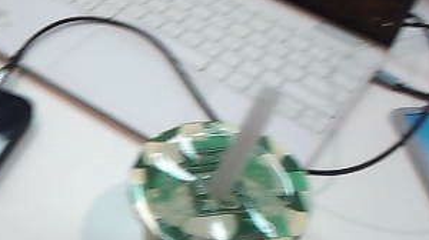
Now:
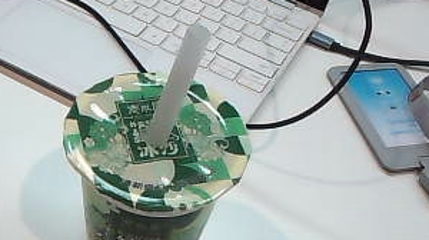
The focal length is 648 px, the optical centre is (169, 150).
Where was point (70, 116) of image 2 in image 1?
[136, 165]
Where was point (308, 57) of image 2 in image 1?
[371, 97]
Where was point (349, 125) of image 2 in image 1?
[410, 170]
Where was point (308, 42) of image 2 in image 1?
[372, 80]
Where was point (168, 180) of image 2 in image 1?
[227, 235]
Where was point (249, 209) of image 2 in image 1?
out of view
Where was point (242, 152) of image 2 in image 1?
[303, 209]
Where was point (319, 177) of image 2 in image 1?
[377, 224]
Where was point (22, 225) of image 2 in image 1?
out of view
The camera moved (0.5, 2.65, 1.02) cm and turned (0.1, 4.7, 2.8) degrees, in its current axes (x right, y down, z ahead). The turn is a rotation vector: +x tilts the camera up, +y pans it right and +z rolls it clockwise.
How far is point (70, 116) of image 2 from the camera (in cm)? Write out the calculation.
Match in image 1: (136, 165)
Lens distortion: small
With the camera's turn undone = (136, 165) rotated by (-0.1, -4.7, -2.8) degrees = (83, 169)
Parallax in y = 169 - 116 = 53 px
Pixels from centre = 169 - 150 = 19 px
Depth = (focal length * move down - pixels from centre * move ahead) / parallax = (648 * 2.65 - 19 * 1.02) / 53 = (1717.2 - 19.38) / 53 = 1697.82 / 53 = 32.0 cm
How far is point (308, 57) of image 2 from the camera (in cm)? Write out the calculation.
Match in image 1: (371, 97)
Lens distortion: small
With the camera's turn undone = (371, 97) rotated by (-0.1, -4.7, -2.8) degrees = (311, 91)
Parallax in y = 91 - 57 = 34 px
Pixels from centre = 91 - 150 = -59 px
Depth = (focal length * move down - pixels from centre * move ahead) / parallax = (648 * 2.65 - (-59) * 1.02) / 34 = (1717.2 - (-60.18)) / 34 = 1777.38 / 34 = 52.3 cm
